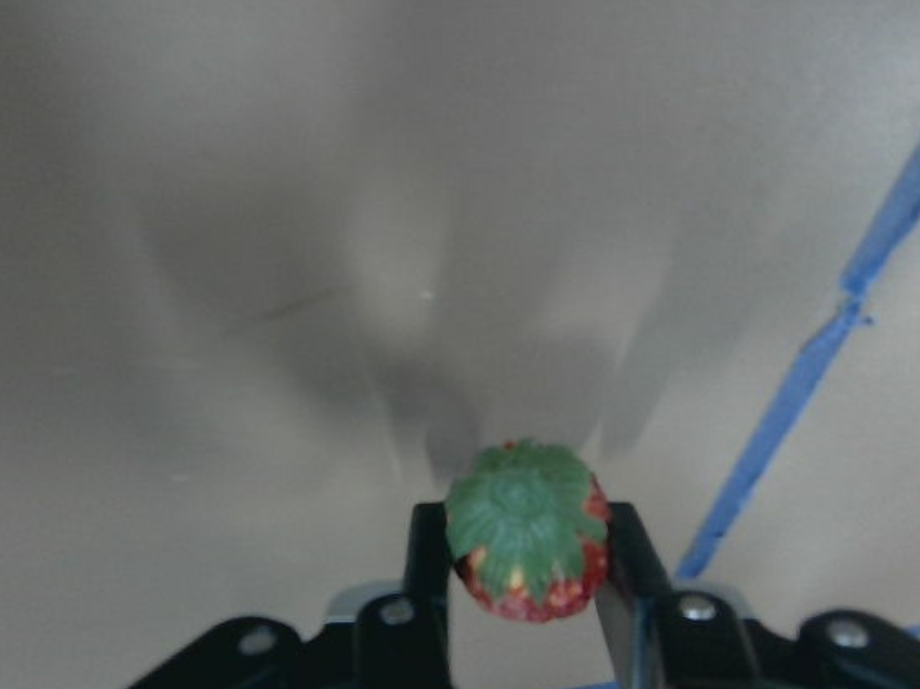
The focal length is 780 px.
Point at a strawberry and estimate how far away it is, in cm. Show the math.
Position in the image: (528, 516)
Endpoints: (526, 439), (526, 619)
Apparent span = 619 - 439 = 180 px
True span ~ 3.4 cm
Distance from the camera = focal length * true span / apparent span = 780 * 3.4 / 180 = 14.7 cm
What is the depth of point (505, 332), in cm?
13.3
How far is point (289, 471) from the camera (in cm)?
14.5
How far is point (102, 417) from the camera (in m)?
0.125
